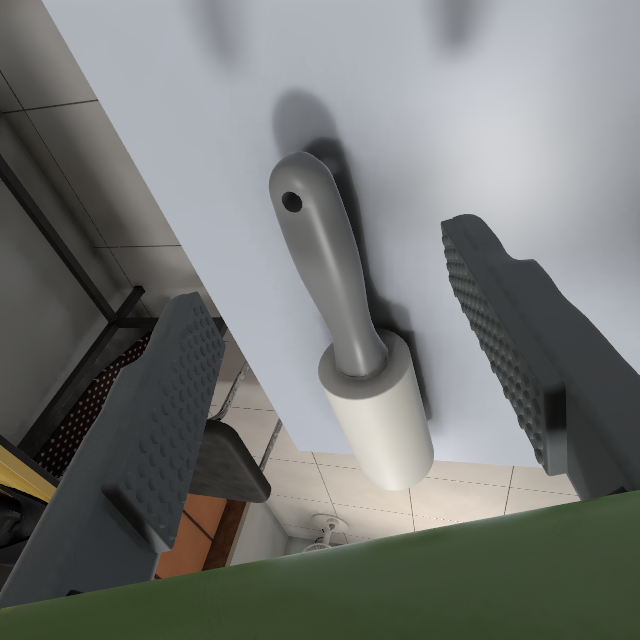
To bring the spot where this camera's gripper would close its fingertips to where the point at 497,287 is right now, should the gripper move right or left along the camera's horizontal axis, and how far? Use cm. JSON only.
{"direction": "right", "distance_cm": 3.5}

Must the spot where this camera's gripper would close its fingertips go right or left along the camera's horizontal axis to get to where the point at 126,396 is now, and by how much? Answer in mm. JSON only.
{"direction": "left", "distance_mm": 44}

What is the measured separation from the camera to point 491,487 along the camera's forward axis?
1881 mm

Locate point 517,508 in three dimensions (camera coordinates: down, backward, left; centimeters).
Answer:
(78.9, -195.7, -82.7)

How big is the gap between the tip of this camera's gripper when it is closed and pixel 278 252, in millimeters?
108

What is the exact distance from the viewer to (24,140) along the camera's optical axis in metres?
1.170

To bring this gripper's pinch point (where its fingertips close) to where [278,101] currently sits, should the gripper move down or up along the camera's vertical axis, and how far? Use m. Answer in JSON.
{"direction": "up", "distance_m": 0.077}

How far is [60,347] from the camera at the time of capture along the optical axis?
1.287 metres

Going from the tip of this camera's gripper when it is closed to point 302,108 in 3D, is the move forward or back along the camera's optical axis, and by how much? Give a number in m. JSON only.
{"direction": "forward", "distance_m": 0.045}

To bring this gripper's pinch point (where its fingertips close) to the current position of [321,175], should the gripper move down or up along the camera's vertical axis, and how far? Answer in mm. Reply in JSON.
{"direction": "up", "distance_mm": 42}

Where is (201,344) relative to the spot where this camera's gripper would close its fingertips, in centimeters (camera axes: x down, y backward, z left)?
(2.0, 1.2, 3.5)

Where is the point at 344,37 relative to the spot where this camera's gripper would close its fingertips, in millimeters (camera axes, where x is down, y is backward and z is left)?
(-89, -23, -7)

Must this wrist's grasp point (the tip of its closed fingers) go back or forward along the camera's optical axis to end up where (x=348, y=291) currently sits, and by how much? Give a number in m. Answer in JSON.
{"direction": "forward", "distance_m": 0.063}

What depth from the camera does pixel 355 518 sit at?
242.7cm

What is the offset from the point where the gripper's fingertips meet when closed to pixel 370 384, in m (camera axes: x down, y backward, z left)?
(0.046, -0.098, -0.025)

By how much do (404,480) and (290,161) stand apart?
21.0 cm

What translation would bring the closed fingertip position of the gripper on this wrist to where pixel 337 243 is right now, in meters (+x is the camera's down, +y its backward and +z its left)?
(-0.019, -0.046, -0.006)

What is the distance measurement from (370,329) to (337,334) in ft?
0.055

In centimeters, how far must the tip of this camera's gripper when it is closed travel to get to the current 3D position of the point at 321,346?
15.4
